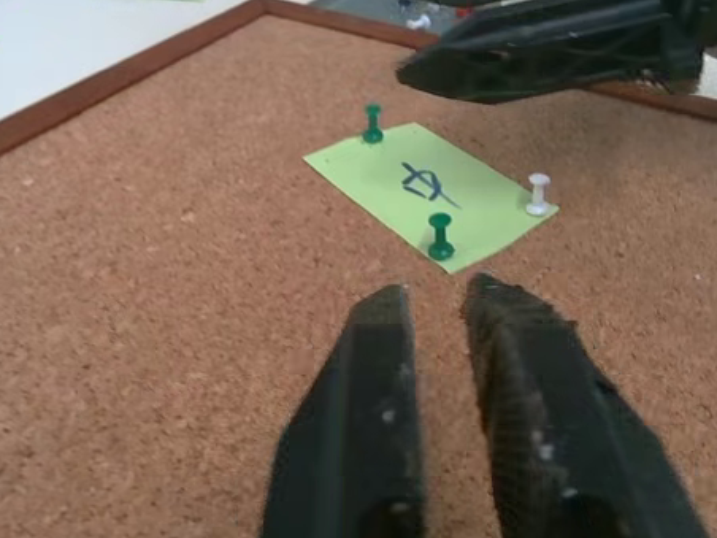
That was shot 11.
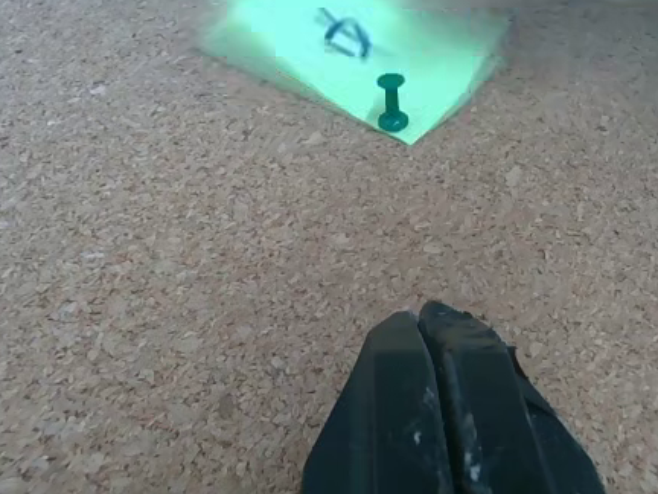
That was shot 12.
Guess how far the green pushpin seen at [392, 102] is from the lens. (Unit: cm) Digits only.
15.6
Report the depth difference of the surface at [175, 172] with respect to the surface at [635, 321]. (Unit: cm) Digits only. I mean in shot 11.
4.9
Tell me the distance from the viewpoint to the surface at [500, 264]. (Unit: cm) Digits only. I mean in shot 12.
11.9
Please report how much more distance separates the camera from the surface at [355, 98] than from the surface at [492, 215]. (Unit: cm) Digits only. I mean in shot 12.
3.3
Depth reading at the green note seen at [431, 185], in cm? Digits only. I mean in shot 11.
21.2
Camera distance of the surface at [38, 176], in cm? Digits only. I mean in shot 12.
13.8
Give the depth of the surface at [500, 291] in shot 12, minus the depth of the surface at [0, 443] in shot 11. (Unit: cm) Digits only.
-2.1
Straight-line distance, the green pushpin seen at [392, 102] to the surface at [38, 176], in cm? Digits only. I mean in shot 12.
8.5
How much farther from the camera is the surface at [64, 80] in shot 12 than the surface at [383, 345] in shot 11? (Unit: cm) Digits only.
8.8
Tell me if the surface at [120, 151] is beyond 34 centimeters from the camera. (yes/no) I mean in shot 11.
no
